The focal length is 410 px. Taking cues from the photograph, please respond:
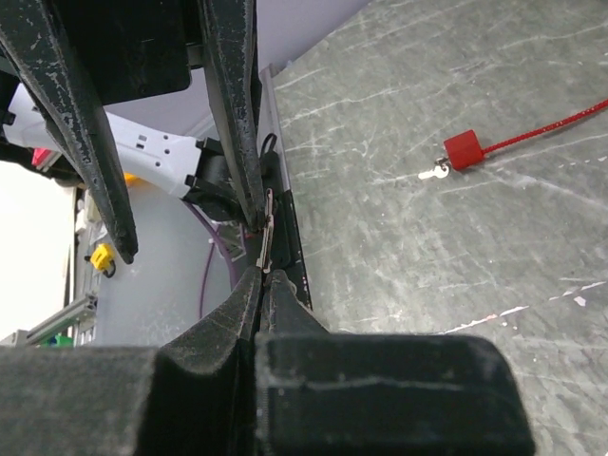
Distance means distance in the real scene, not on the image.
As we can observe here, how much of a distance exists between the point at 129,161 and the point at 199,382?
45.8cm

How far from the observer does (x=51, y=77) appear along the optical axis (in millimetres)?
110

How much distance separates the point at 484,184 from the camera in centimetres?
42.9

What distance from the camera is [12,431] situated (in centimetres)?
2.9

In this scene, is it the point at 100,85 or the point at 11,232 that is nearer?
the point at 100,85

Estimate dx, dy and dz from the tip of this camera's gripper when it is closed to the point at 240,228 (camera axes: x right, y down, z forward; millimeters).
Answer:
(-82, -17, 469)

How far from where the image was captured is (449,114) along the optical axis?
0.48 meters

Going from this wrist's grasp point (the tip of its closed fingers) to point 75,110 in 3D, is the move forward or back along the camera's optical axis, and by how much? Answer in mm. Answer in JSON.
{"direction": "back", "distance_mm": 36}

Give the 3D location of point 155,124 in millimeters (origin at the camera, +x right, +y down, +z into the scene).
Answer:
(-295, -204, 802)

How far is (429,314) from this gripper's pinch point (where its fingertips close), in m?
0.31

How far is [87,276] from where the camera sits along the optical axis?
891mm

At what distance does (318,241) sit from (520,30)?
13.04 inches

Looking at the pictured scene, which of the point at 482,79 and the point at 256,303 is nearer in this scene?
the point at 256,303

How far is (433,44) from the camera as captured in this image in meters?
0.53

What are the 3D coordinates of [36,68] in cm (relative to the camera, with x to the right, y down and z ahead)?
(-7.3, -4.4, 10.8)

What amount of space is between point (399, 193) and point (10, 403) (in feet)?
1.56

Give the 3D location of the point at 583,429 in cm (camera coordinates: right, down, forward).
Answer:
(20.9, 15.1, 31.6)

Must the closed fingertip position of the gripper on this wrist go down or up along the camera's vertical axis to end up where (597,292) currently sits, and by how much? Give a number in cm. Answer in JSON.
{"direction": "down", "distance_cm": 3.4}

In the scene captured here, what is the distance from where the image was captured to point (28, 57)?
107 millimetres

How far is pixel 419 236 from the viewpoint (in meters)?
0.45

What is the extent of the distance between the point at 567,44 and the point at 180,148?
0.42 metres

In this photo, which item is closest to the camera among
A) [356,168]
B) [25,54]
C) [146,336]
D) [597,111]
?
[25,54]

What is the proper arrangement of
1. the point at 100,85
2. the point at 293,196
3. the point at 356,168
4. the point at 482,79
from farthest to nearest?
the point at 293,196
the point at 356,168
the point at 482,79
the point at 100,85

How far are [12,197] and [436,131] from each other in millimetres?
2921

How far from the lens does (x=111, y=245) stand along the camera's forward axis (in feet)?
2.82

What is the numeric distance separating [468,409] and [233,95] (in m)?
0.11

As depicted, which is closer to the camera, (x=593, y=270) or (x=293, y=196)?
(x=593, y=270)
